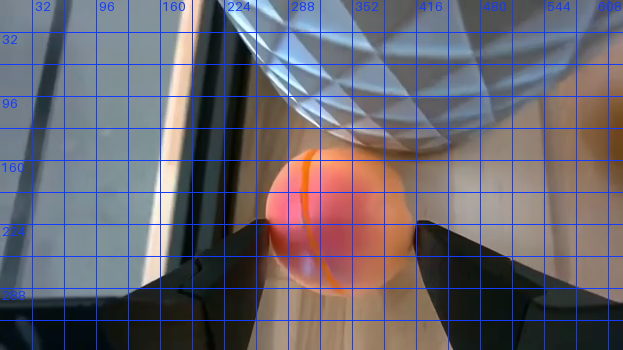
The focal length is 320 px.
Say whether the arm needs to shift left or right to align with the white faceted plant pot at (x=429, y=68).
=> right
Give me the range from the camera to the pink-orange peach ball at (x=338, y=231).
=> about 4 inches
